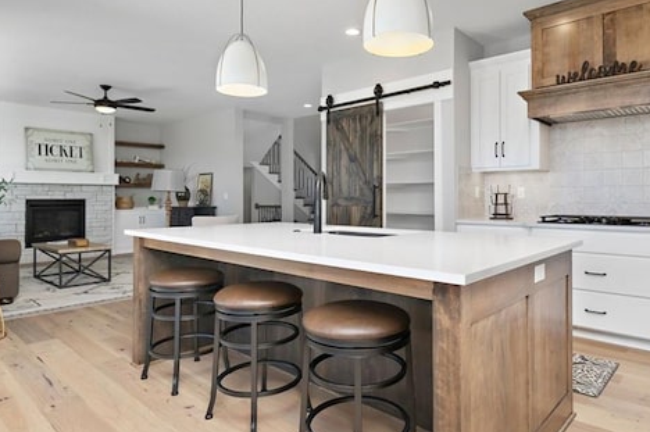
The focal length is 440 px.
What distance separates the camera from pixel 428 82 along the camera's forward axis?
420 cm

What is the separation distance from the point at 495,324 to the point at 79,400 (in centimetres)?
226

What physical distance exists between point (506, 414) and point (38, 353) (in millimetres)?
3212

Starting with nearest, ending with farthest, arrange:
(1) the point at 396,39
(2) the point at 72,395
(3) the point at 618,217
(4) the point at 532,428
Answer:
1. (4) the point at 532,428
2. (1) the point at 396,39
3. (2) the point at 72,395
4. (3) the point at 618,217

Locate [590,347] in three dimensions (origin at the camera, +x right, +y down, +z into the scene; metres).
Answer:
(1.96, 0.97, 3.07)

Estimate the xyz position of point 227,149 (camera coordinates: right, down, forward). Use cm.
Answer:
(-173, -122, 815)

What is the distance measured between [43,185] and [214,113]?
3.18 m

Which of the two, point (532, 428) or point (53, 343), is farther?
point (53, 343)

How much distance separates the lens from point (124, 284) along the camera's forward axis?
5.80 meters

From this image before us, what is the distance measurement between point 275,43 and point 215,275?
2877 millimetres

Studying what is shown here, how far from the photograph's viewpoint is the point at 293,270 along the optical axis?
2018mm

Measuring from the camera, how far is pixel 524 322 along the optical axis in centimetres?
168

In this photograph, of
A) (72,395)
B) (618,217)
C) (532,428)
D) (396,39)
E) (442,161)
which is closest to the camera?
(532,428)

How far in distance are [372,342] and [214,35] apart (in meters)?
3.87

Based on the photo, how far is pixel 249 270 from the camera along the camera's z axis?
3.10 metres

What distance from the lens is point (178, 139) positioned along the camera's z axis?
9.54 metres

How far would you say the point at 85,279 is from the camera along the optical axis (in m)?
6.05

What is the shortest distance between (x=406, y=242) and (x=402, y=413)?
779 millimetres

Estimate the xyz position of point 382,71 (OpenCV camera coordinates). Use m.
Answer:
(0.63, -1.55, 4.63)

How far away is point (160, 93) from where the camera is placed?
7100 mm

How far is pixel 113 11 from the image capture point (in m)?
3.98

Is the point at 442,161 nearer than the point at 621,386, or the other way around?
the point at 621,386

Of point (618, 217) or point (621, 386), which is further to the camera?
point (618, 217)
